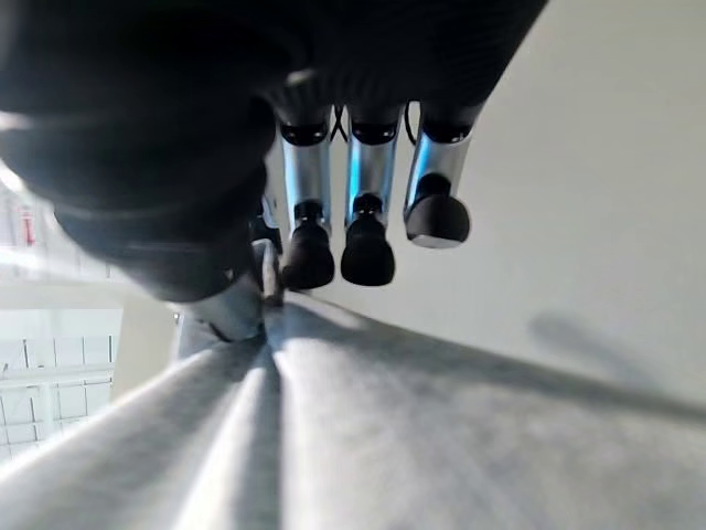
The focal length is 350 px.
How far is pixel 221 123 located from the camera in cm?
6.2

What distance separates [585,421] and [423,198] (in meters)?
0.096

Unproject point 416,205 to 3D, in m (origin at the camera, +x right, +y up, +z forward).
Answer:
(0.032, 0.030, 0.139)

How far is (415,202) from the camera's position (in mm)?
141

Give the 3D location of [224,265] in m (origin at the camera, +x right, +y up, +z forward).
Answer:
(-0.030, 0.004, 0.093)

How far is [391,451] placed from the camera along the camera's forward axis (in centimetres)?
8.5

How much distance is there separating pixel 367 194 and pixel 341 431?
0.330ft

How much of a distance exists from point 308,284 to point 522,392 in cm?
8.9

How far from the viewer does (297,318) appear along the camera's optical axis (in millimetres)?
135

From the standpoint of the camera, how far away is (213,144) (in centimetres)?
6.4

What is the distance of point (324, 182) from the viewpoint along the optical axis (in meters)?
0.149

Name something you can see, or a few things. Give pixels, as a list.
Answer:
- fabric (386, 443)

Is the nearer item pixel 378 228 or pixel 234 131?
pixel 234 131

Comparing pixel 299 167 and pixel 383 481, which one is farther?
pixel 299 167

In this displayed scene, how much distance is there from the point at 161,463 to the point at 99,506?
1.3 cm

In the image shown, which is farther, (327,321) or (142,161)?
(327,321)

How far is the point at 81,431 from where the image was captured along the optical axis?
0.099m

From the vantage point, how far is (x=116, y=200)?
0.210ft
